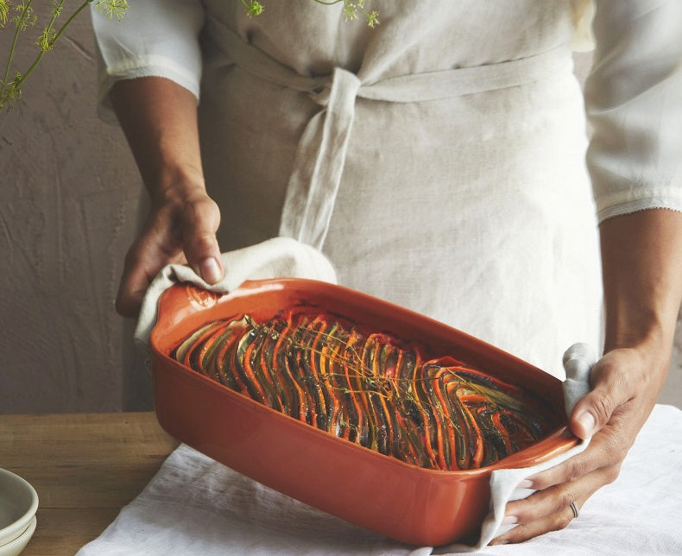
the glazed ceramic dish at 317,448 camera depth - 0.915 m
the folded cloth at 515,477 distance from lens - 0.900 m
